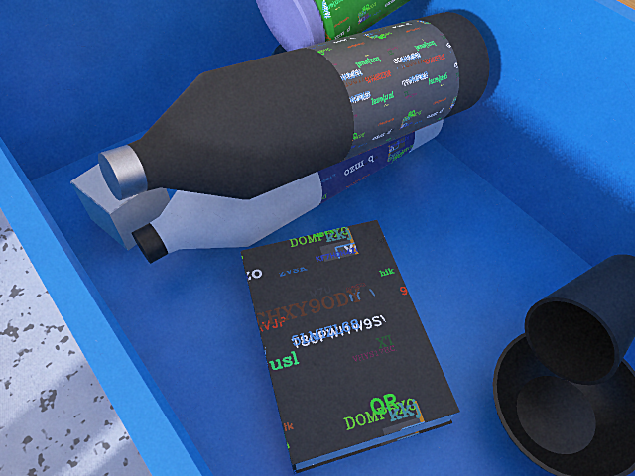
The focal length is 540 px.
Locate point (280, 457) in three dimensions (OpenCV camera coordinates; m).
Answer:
(-0.027, 0.162, 0.400)

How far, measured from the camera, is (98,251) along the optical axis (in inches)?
20.04

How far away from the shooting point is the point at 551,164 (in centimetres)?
47.5

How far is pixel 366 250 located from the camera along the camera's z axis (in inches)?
18.63

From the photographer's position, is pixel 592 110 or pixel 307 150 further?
pixel 592 110

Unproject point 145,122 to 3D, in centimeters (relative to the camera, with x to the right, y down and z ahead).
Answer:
(-18.6, -12.6, 59.6)

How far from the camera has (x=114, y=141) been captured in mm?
589

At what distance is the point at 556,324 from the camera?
1.337ft

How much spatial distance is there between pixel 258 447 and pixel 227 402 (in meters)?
0.043

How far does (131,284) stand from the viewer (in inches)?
19.22

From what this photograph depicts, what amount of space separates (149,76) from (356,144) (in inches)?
11.04

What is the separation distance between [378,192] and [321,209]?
0.062m

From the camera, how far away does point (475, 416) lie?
0.415 m

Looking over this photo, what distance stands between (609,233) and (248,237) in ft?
1.035

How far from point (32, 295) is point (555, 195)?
1.569 ft

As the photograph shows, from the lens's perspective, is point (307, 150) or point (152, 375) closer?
point (307, 150)

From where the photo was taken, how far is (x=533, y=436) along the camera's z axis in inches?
15.80

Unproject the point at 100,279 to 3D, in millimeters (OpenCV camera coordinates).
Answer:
(-192, 37, 491)

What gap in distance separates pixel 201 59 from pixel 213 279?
25.0 cm

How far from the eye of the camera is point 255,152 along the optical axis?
0.334 meters
